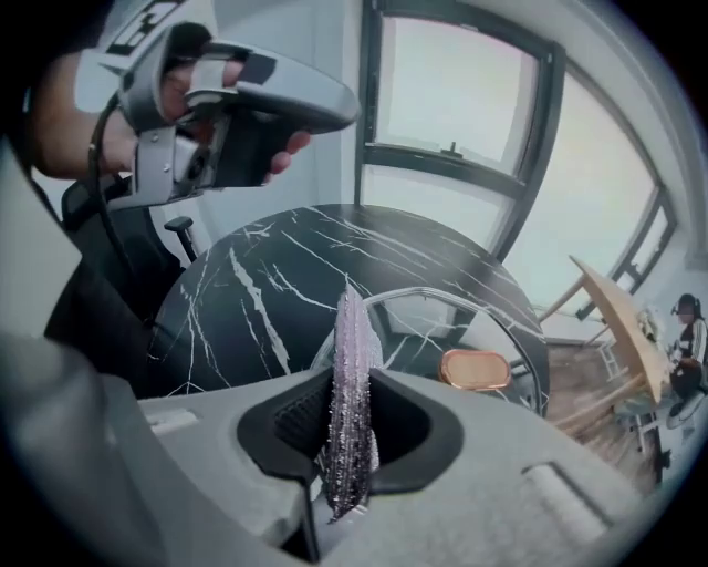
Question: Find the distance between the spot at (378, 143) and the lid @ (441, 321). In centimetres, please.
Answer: 84.7

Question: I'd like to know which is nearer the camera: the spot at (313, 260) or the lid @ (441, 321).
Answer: lid @ (441, 321)

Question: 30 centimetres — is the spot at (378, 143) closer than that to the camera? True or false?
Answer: False.

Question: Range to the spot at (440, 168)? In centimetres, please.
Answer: 66.1

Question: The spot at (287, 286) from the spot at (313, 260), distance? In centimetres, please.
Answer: 8.1

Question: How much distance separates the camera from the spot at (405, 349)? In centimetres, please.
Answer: 19.9

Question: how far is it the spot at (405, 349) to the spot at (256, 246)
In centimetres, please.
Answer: 38.9

